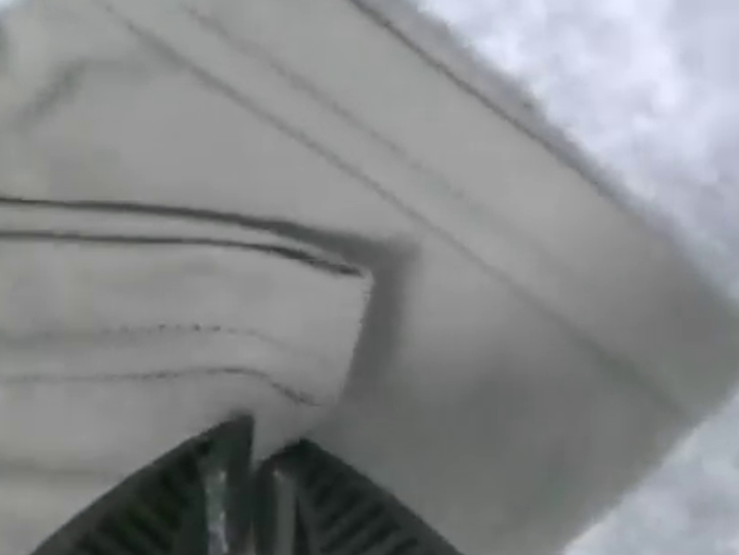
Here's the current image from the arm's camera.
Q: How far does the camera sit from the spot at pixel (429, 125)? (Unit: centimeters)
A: The distance from the camera to the spot at pixel (429, 125) is 11.9 cm.
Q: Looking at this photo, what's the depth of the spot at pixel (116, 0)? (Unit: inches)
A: The spot at pixel (116, 0) lies at roughly 4.4 in from the camera.
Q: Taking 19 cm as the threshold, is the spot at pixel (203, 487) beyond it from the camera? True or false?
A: false
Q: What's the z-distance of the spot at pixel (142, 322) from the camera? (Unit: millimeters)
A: Looking through the camera, the spot at pixel (142, 322) is about 126 mm away.
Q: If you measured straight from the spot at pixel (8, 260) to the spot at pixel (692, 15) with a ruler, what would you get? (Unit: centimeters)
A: The distance of the spot at pixel (8, 260) from the spot at pixel (692, 15) is about 10.5 cm.
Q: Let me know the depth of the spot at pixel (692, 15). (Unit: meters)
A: The spot at pixel (692, 15) is at a depth of 0.122 m.
